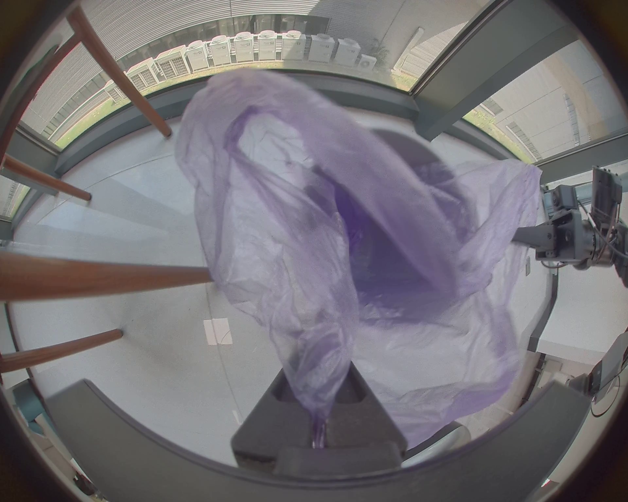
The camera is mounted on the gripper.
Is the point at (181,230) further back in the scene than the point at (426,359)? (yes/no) No.
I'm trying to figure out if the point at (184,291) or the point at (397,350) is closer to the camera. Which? The point at (184,291), by the look of it.
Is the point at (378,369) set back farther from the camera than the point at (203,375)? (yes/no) Yes.
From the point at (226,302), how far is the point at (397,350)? It's about 44.8cm.
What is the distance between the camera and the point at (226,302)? I'd say 33.4cm.
